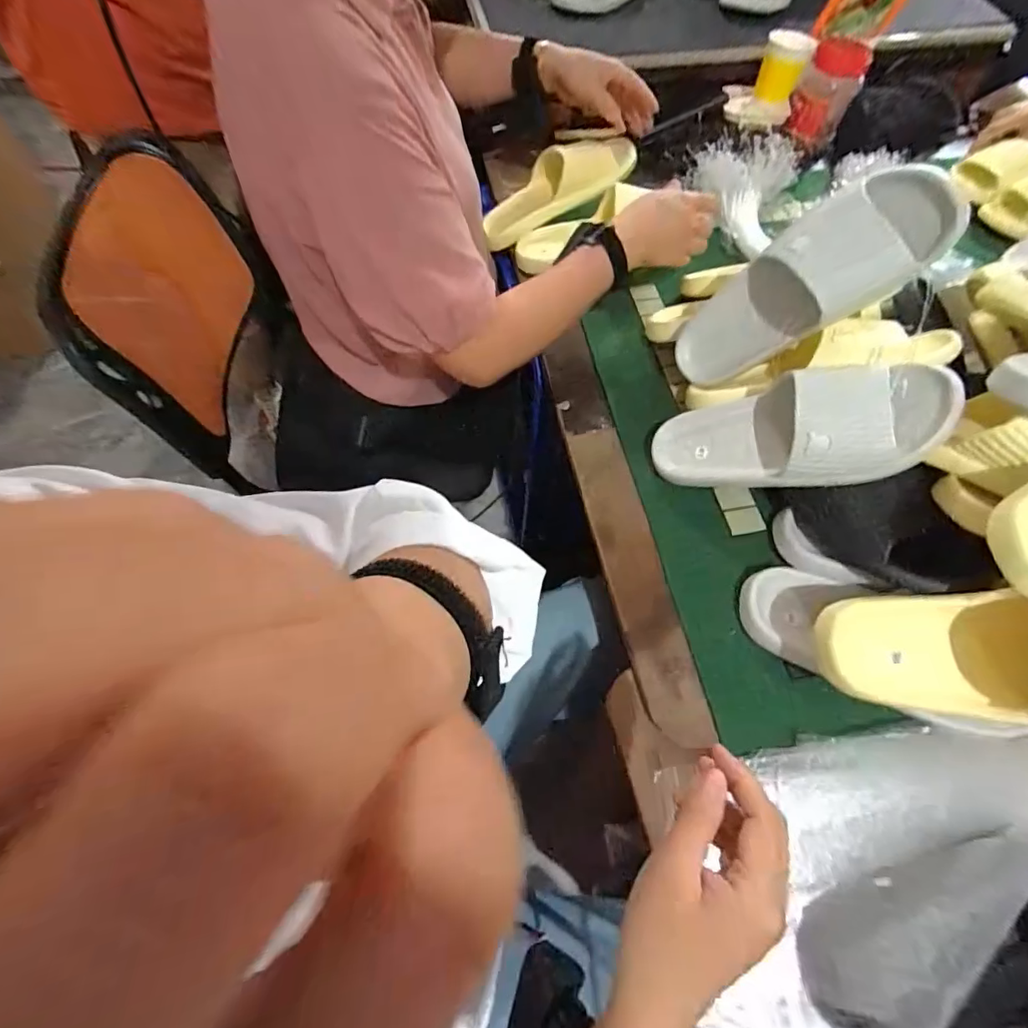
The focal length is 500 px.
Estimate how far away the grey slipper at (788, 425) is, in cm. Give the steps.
Edge pixels: (653, 434), (960, 417)
Physical size parallel to the image plane ≈ 30.6 cm
Apparent size = √((960 - 653)² + (434 - 417)²) = 307 px
Depth = focal length · physical size / apparent size = 500 · 30.6 / 307 = 49.8 cm
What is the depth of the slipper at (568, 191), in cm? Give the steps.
Edge pixels: (483, 225), (633, 143)
Physical size parallel to the image plane ≈ 24.5 cm
Apparent size = √((633 - 483)² + (225 - 143)²) = 171 px
Depth = focal length · physical size / apparent size = 500 · 24.5 / 171 = 71.6 cm
